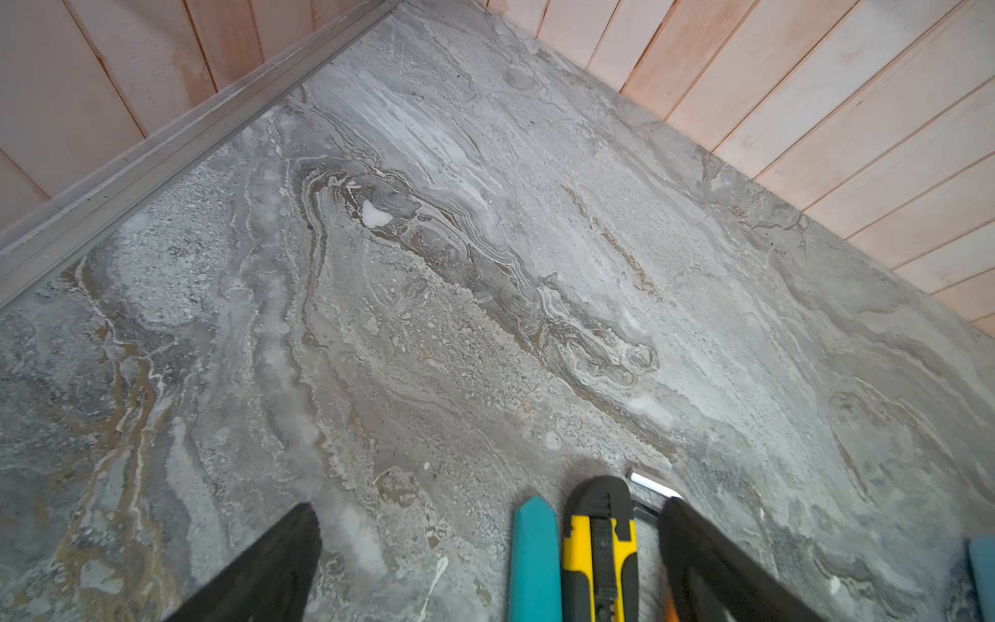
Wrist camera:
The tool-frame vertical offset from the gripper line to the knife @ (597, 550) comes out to 9.4 centimeters down.
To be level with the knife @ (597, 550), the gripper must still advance 5.1 centimeters.
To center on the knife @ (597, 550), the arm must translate right.
